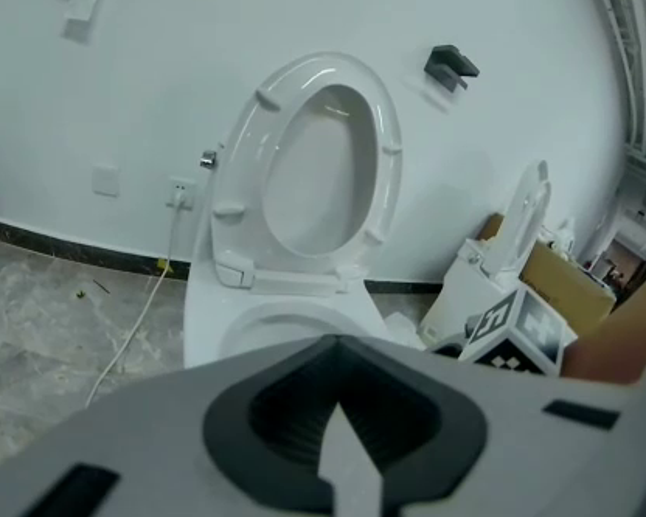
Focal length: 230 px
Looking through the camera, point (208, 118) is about 22 inches away.
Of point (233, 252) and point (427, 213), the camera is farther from point (427, 213).
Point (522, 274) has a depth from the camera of 40 inches.
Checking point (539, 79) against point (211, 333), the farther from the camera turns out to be point (539, 79).
